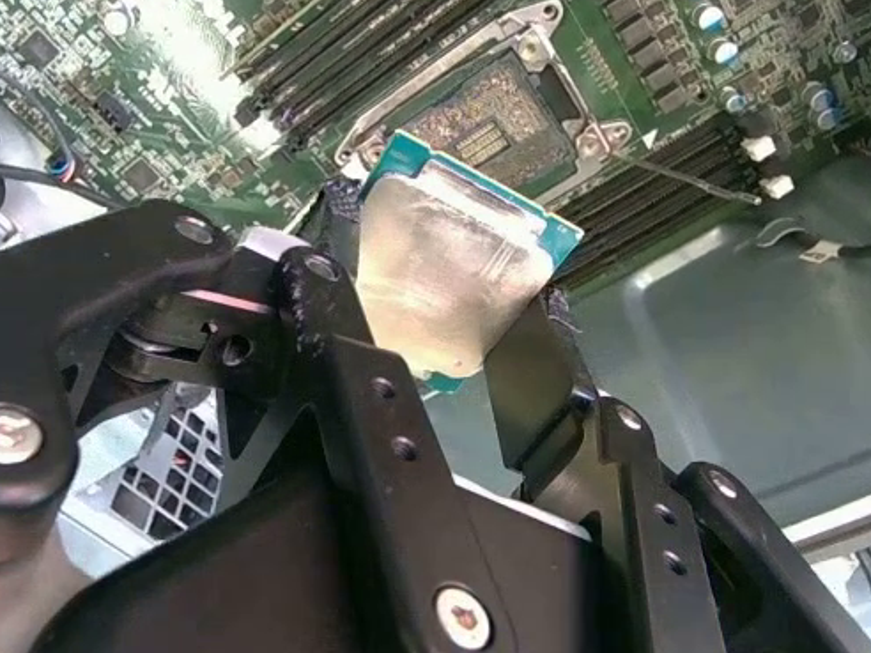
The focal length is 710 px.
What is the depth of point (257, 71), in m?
0.261
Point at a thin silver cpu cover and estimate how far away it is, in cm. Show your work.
Position in the image: (459, 250)
Edge pixels: (362, 220), (518, 314)
Size in pixels = sqrt((518 - 362)^2 + (314 - 220)^2) = 182 px
Real size ≈ 4.0 cm
Depth = focal length * real size / size in pixels = 710 * 4.0 / 182 = 15.6 cm
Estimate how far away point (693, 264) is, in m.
0.302
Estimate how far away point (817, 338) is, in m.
0.238
